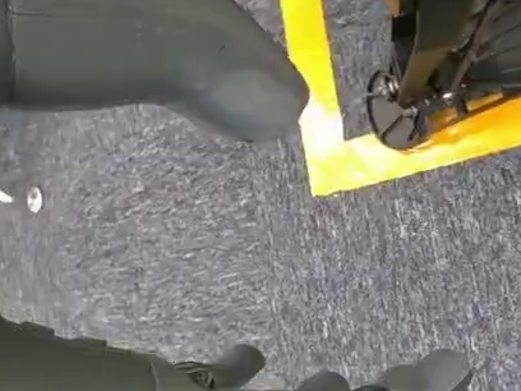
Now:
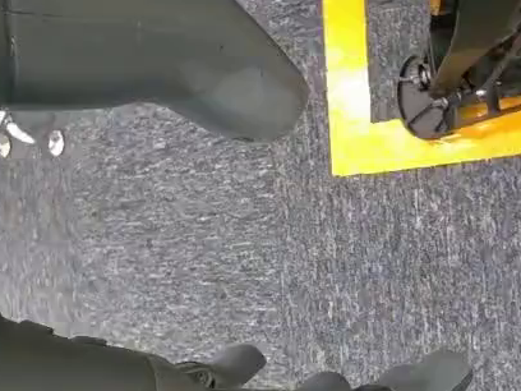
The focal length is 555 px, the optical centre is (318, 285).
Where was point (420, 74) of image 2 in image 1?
[387, 85]
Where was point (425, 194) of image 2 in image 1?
[406, 203]
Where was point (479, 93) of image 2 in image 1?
[446, 97]
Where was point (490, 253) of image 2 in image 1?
[477, 252]
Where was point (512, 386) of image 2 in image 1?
[516, 382]
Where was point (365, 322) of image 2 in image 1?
[361, 337]
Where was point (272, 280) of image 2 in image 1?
[264, 307]
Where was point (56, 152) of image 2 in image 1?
[36, 209]
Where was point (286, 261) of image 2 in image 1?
[276, 286]
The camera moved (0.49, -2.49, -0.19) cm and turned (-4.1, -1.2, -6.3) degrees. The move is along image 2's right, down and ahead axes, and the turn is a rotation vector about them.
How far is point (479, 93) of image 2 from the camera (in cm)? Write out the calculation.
Same point in image 1: (446, 97)
Lens distortion: small
Corrected for the turn = (446, 97) rotated by (4.1, 1.2, 6.3) degrees = (485, 67)
Disparity in y = 67 - 93 = -26 px
Pixels from centre = 67 - 285 = -218 px
Depth = (focal length * move down - pixels from centre * move ahead) / disparity = (555 * (-2.49) - (-218) * (-0.19)) / (-26) = (-1381.95 - 41.42) / (-26) = -1423.37 / (-26) = 54.7 cm
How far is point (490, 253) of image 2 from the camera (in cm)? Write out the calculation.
Same point in image 1: (477, 252)
Lens distortion: small
Corrected for the turn = (477, 252) rotated by (4.1, 1.2, 6.3) degrees = (495, 230)
Disparity in y = 230 - 253 = -23 px
Pixels from centre = 230 - 285 = -55 px
Depth = (focal length * move down - pixels from centre * move ahead) / disparity = (555 * (-2.49) - (-55) * (-0.19)) / (-23) = (-1381.95 - 10.45) / (-23) = -1392.4 / (-23) = 60.5 cm
